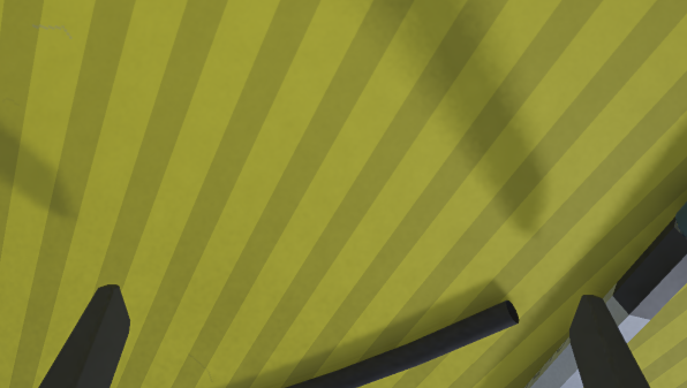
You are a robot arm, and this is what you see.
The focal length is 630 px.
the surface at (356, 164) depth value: 11.3 centimetres
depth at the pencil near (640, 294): 12.2 centimetres
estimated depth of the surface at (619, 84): 10.0 centimetres
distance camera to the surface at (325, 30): 9.6 centimetres
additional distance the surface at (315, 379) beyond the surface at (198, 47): 5.7 centimetres
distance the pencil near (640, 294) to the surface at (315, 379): 7.7 centimetres
